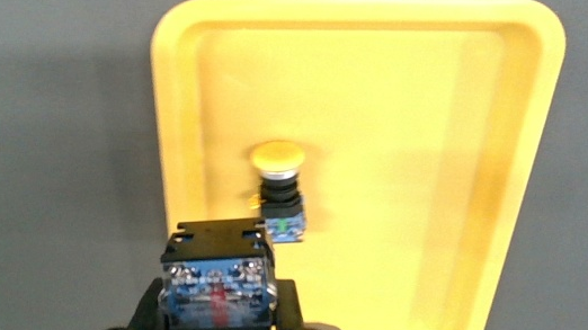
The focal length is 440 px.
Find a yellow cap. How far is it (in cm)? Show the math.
Location: (278, 159)
Edges: (253, 161), (304, 155)
Span in the image = sqrt((304 - 253)**2 + (161 - 155)**2) = 51 px
Real span ~ 3.8 cm
Distance = focal length * real span / span in the image = 440 * 3.8 / 51 = 32.8 cm
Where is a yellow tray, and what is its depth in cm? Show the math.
Location: (413, 100)
Edges: (156, 108), (522, 193)
Span in the image = sqrt((522 - 156)**2 + (193 - 108)**2) = 376 px
Real span ~ 27.4 cm
Distance = focal length * real span / span in the image = 440 * 27.4 / 376 = 32.1 cm
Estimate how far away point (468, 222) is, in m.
0.359
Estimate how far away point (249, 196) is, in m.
0.361
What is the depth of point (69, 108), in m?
0.340
